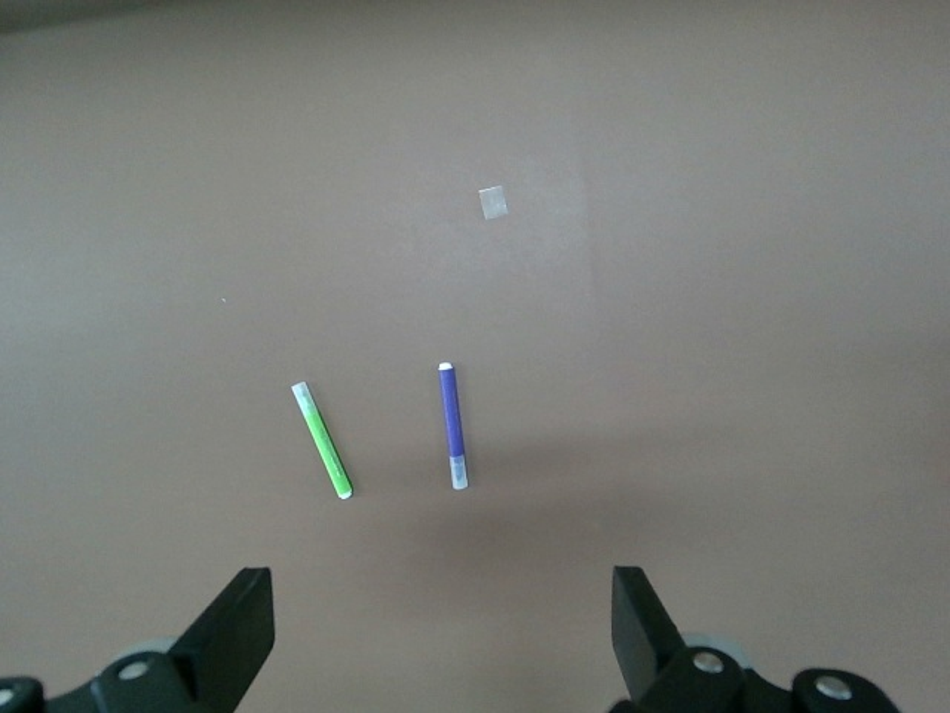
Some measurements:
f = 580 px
**Question:** What's the depth to the purple pen near (x=450, y=425)?
[A] 24 in [B] 90 in [C] 175 in [D] 46 in
**Answer:** A

